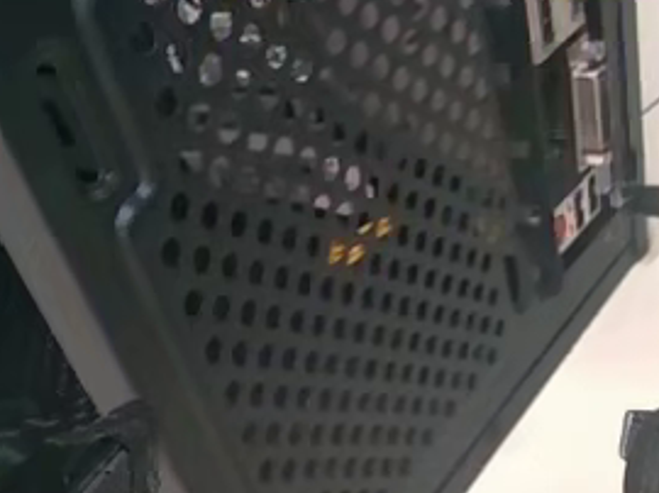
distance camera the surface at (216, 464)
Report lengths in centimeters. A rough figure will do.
17 cm
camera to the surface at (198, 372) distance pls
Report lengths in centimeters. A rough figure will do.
16 cm
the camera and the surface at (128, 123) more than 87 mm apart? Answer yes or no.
Yes
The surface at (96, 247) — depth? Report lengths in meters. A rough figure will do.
0.14 m
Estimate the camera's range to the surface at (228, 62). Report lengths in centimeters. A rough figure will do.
16 cm
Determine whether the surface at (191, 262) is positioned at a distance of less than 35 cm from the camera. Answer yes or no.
Yes
